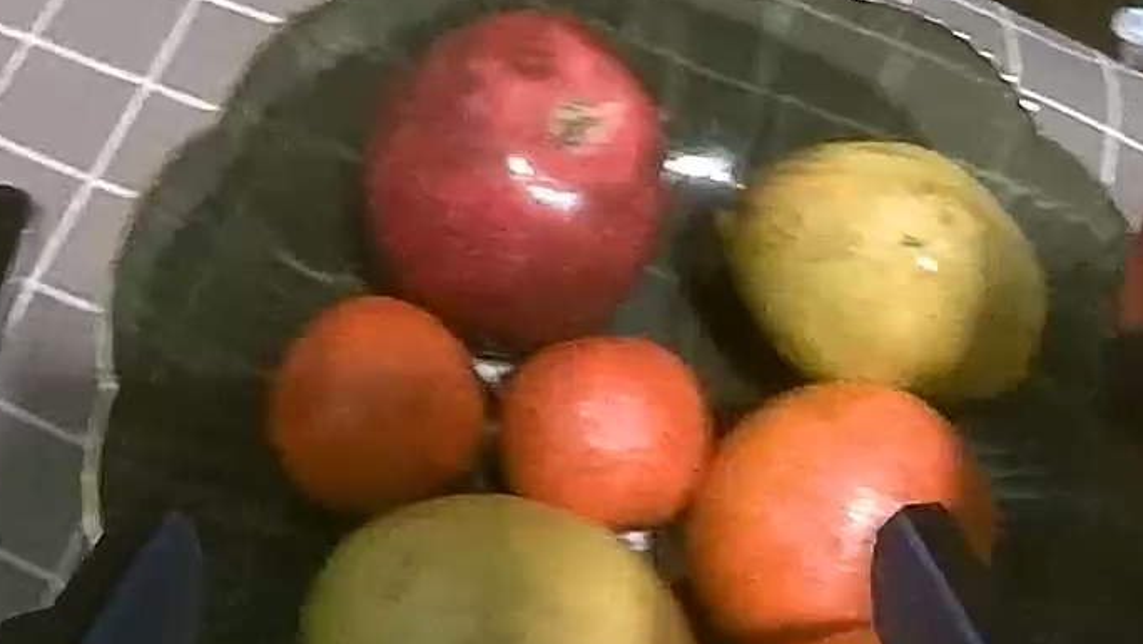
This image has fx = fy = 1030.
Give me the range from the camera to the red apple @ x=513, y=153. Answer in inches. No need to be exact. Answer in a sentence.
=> The red apple @ x=513, y=153 has a depth from the camera of 8 inches.
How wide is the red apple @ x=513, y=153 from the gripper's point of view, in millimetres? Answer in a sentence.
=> The estimated width of the red apple @ x=513, y=153 is 65 millimetres.
